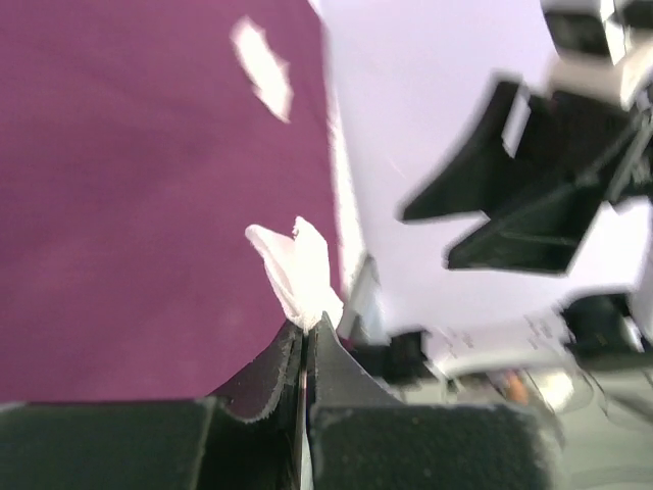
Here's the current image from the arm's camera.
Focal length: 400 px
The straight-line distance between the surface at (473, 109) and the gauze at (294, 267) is 70 centimetres.
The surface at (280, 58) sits 50 centimetres from the camera.
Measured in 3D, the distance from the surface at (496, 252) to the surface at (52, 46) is 28 centimetres.
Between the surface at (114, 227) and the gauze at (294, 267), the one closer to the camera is the gauze at (294, 267).
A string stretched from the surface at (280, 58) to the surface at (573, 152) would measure 39 centimetres.
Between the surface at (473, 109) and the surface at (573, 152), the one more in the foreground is the surface at (573, 152).
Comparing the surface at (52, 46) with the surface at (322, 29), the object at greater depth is the surface at (322, 29).
